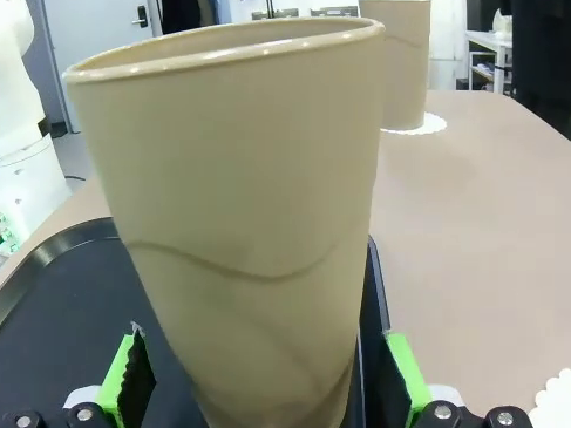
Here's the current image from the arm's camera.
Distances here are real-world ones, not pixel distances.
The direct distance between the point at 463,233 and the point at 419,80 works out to 24.0 centimetres.
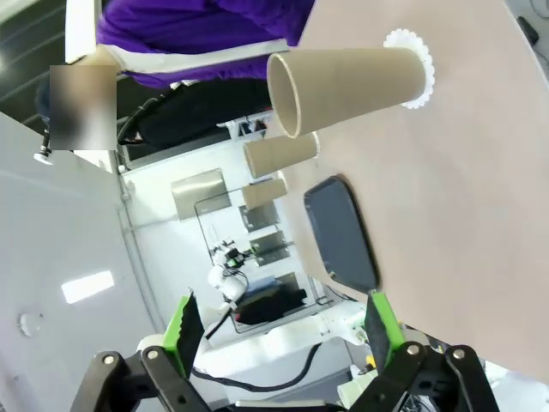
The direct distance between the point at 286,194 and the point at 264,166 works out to 50.0 centimetres.
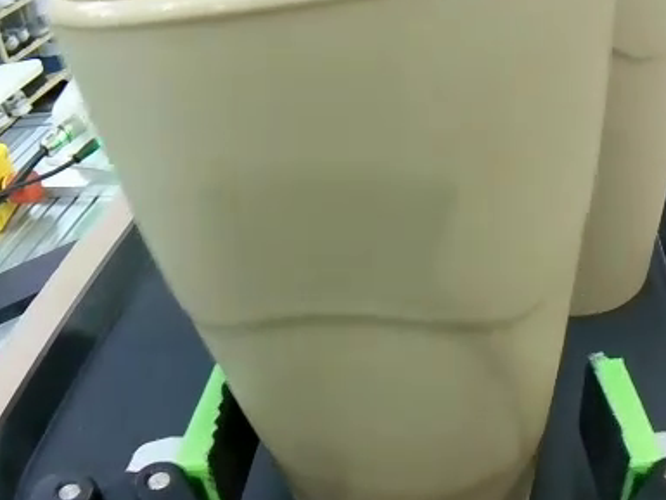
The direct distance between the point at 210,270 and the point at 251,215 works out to 1.5 centimetres.
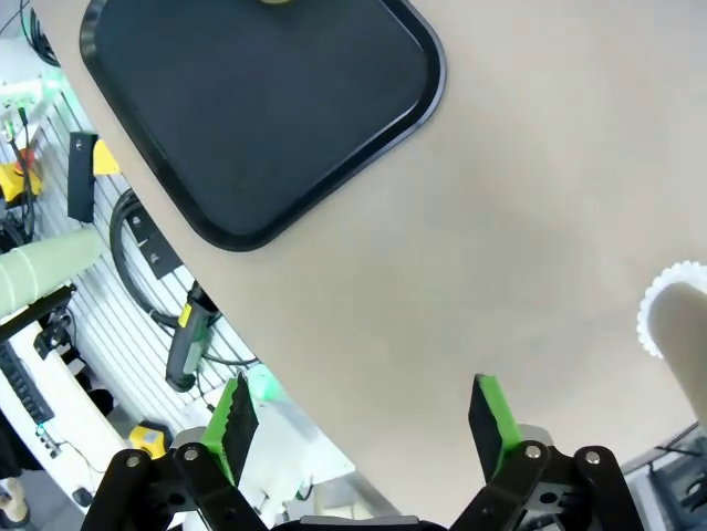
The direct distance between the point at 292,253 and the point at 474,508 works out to 29.8 centimetres.
